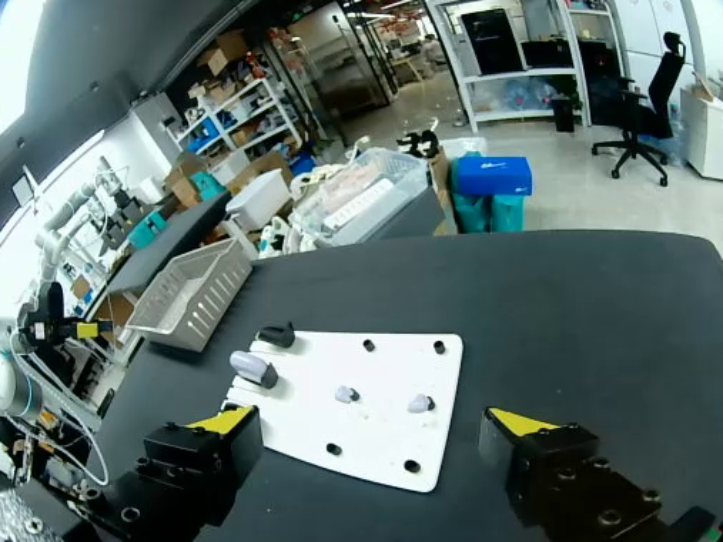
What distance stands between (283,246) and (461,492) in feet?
3.333

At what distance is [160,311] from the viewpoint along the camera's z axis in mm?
687

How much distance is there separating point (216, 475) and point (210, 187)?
3334mm

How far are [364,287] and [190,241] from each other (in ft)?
4.033

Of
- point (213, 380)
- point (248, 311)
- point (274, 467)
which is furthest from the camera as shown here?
point (248, 311)

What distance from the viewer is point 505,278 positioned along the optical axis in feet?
1.073

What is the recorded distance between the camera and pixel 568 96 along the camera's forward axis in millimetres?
1947

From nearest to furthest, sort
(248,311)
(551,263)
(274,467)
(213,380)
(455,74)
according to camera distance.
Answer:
(274,467)
(551,263)
(213,380)
(248,311)
(455,74)

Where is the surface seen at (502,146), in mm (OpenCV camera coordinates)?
(1201, -1114, 2253)

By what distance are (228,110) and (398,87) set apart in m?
3.766

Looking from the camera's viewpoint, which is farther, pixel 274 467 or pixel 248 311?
pixel 248 311

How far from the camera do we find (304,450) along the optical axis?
26.6cm

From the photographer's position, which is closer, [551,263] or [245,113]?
[551,263]

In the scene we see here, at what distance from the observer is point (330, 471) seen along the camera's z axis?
245mm

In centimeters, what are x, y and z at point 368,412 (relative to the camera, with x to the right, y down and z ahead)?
(0.6, 13.8, 27.1)

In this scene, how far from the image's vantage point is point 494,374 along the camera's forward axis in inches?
9.95

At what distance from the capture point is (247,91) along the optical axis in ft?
10.351

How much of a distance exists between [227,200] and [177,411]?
4.393 feet

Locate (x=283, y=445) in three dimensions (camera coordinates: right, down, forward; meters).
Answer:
(-0.088, 0.187, 0.279)

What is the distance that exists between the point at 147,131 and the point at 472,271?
5.436 metres

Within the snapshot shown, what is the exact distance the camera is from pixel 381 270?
1.425ft

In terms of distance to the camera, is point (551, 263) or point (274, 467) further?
point (551, 263)

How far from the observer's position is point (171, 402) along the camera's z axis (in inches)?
16.61
